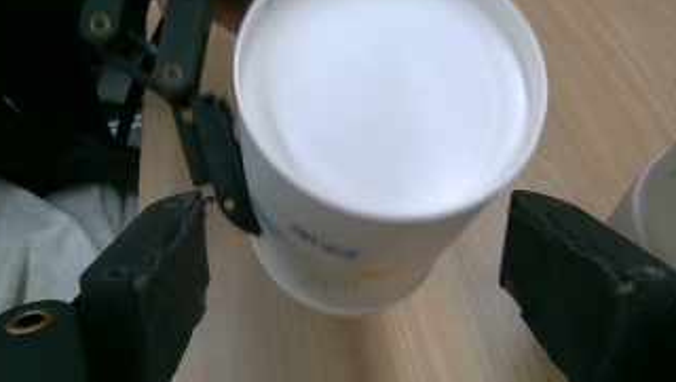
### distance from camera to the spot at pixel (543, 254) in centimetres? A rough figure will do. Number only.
8

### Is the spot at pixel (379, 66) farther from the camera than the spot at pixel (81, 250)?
no

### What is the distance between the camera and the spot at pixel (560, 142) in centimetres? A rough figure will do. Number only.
28

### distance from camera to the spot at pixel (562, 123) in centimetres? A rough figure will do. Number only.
29

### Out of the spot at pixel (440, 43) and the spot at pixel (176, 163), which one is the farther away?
spot at pixel (176, 163)

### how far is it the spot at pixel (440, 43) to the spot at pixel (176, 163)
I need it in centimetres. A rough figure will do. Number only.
26

